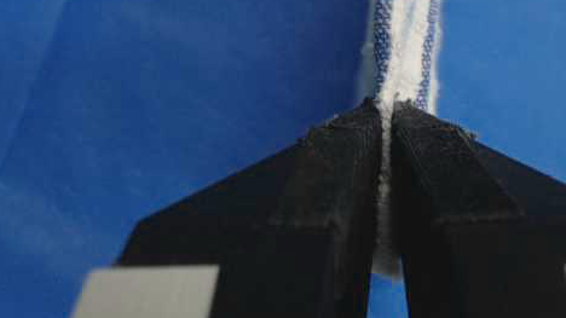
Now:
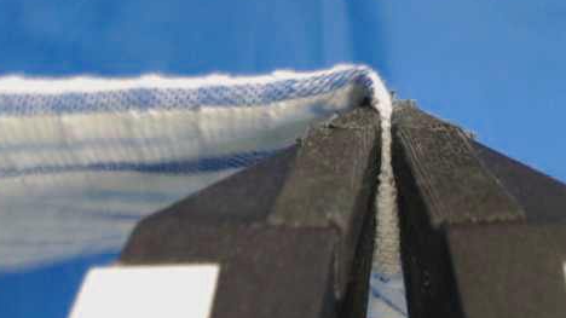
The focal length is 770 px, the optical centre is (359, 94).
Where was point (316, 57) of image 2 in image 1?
out of view
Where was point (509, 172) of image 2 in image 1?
on the gripper
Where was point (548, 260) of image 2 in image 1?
on the gripper
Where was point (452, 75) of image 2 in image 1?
out of view
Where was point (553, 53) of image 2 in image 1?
out of view
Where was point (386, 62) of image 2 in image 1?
out of view
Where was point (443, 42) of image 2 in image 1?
out of view
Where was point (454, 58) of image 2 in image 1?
out of view
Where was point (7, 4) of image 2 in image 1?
out of view
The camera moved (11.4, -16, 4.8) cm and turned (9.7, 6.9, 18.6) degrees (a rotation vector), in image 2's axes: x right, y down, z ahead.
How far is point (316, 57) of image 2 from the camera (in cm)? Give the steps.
Same point in image 1: out of view, so can't triangulate
Depth by eye ≈ 34.7 cm
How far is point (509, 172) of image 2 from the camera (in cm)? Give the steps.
Same point in image 1: it moves with the camera, so can't triangulate
Depth by eye ≈ 10.1 cm
